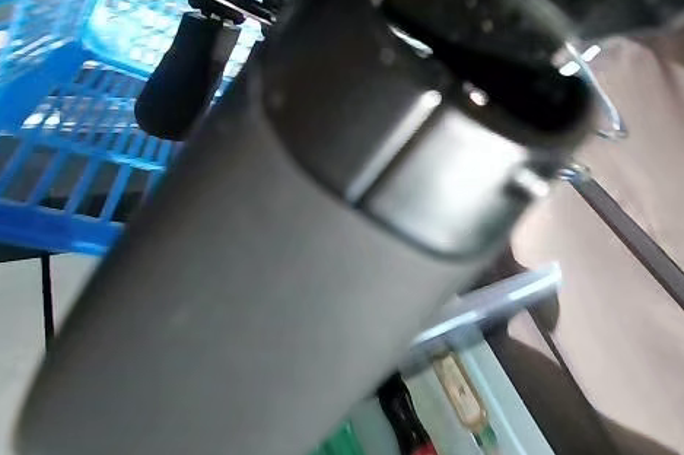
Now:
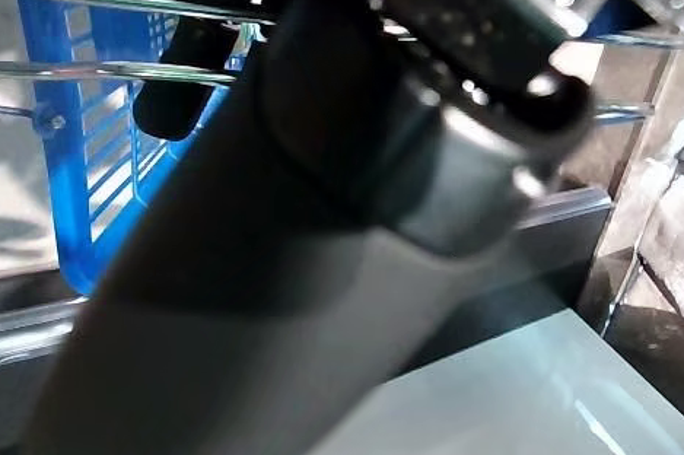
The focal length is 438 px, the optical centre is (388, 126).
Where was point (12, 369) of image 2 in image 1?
out of view
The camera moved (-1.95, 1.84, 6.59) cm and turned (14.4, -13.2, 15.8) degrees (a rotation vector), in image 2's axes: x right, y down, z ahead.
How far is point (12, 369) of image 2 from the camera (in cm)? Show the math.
Match in image 1: out of view, so can't triangulate
Estimated depth ≈ 47.3 cm
